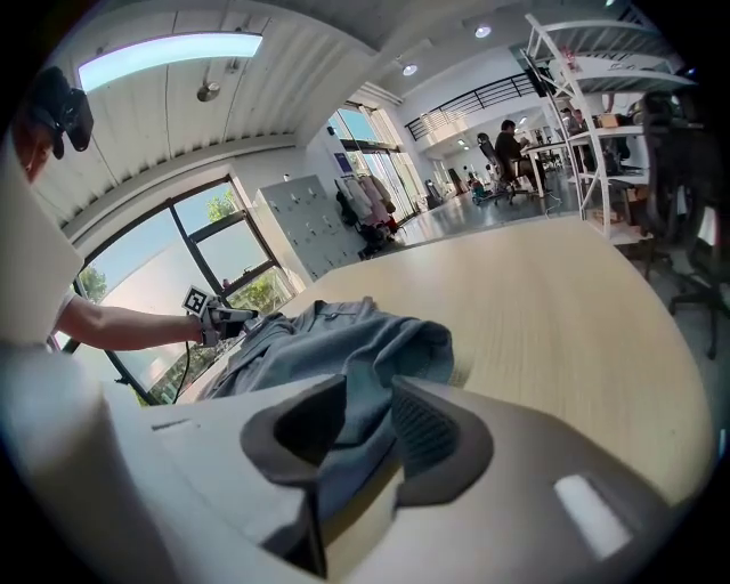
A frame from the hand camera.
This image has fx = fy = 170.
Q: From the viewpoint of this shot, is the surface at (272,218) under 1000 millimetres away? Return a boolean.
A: False
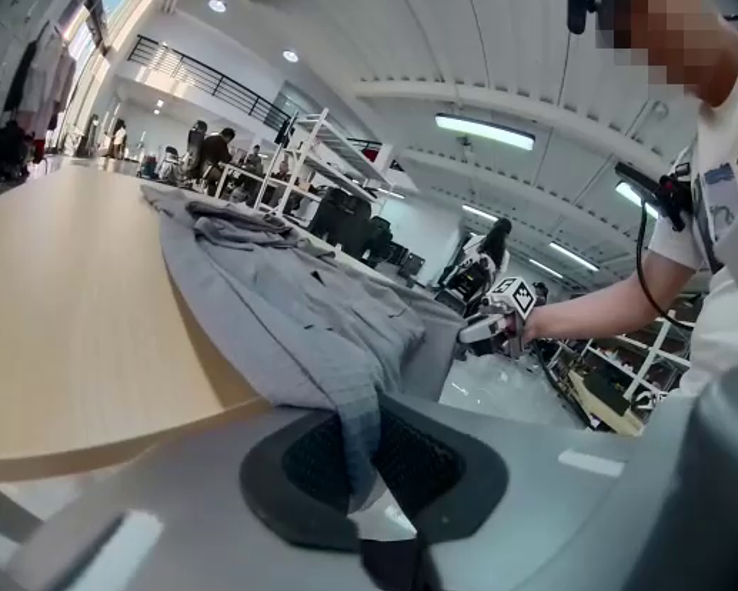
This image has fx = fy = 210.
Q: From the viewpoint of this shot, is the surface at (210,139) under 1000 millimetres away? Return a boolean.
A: False
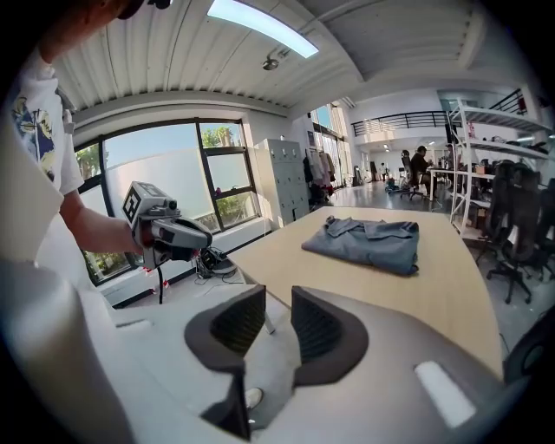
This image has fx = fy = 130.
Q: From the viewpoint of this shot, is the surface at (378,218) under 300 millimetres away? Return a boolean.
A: False
